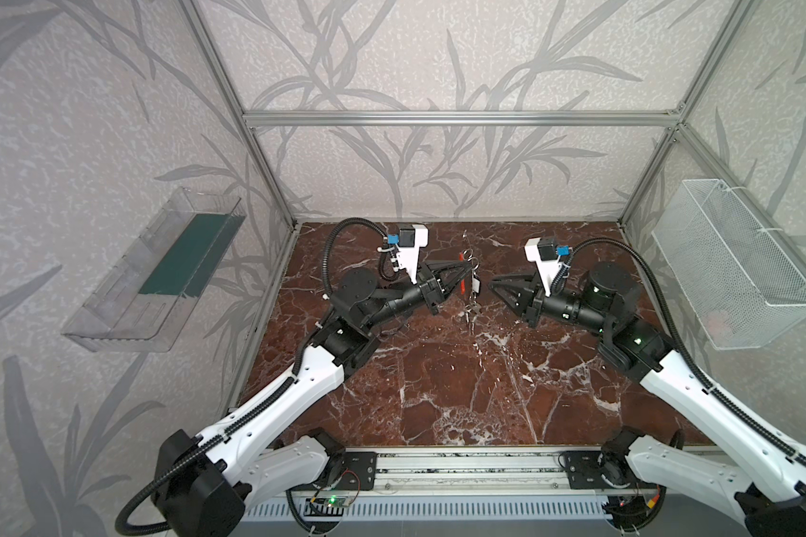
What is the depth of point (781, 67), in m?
0.711
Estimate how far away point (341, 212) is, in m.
1.269
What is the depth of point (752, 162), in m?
0.778
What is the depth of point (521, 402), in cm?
84.7
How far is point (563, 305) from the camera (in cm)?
57.0
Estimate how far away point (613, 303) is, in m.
0.503
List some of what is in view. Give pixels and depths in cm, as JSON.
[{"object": "aluminium frame profiles", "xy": [789, 253], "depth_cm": 66.2}, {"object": "white wire mesh basket", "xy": [751, 295], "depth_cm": 62.8}]
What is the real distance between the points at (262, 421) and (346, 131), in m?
0.813
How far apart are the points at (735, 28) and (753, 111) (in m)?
0.196
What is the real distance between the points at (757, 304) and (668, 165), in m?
0.578
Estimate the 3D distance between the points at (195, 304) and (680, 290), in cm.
102.8
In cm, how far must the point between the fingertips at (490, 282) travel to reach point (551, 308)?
11.6
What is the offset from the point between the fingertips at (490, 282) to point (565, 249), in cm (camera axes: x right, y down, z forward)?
10.3, -6.0, -9.4
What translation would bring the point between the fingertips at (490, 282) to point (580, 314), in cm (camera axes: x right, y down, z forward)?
13.1, 4.4, -8.0
